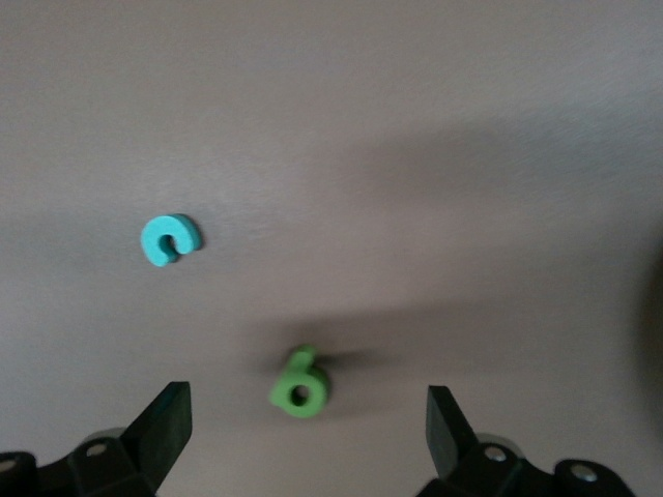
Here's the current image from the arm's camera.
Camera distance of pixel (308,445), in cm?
Approximately 20.8 cm
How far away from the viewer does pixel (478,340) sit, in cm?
Approximately 19.0 cm
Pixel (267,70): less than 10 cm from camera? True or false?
False
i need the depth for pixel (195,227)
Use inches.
Approximately 7.6 in
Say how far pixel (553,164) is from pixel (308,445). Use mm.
Approximately 180 mm
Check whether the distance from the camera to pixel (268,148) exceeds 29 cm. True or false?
False
